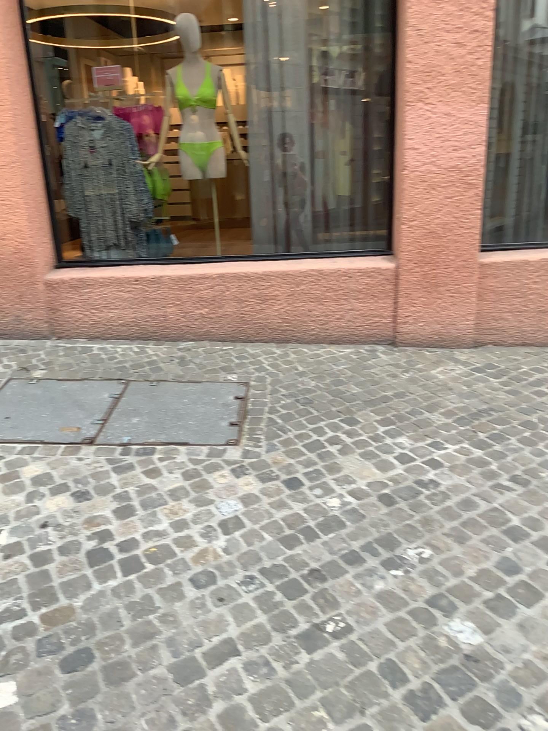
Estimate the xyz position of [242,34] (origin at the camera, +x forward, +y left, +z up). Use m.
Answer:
(4.03, 0.20, 2.15)

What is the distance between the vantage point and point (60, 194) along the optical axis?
442 centimetres

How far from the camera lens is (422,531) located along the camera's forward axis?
2.26 m

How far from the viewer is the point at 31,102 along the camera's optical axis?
3.97 meters

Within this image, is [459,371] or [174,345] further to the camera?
[174,345]

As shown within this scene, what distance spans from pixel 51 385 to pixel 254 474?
1.48 meters

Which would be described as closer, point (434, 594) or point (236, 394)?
point (434, 594)

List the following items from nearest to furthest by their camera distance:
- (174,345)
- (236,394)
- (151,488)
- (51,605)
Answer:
1. (51,605)
2. (151,488)
3. (236,394)
4. (174,345)

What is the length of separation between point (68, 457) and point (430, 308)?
2468 mm

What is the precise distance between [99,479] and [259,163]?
8.42 feet

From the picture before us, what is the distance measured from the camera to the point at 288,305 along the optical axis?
410 centimetres

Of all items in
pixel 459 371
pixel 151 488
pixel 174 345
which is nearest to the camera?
pixel 151 488

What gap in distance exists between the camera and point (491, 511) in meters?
2.37

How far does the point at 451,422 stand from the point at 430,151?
67.0 inches

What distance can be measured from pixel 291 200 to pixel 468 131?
1.25m

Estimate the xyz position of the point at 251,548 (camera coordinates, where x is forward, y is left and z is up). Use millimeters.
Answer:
(2191, 78, -688)

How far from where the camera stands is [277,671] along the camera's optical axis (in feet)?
5.59

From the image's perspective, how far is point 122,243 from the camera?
4.51 metres

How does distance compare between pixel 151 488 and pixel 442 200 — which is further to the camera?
pixel 442 200

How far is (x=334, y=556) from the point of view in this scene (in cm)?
214

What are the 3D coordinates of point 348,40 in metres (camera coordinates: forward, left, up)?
(3.99, -0.50, 2.09)

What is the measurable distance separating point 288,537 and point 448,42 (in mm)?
2946

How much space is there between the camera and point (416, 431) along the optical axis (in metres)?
2.98
